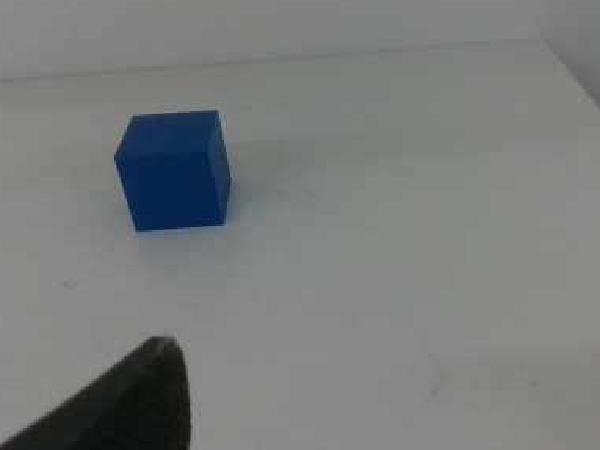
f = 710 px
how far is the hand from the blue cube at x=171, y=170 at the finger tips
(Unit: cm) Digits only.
29.7
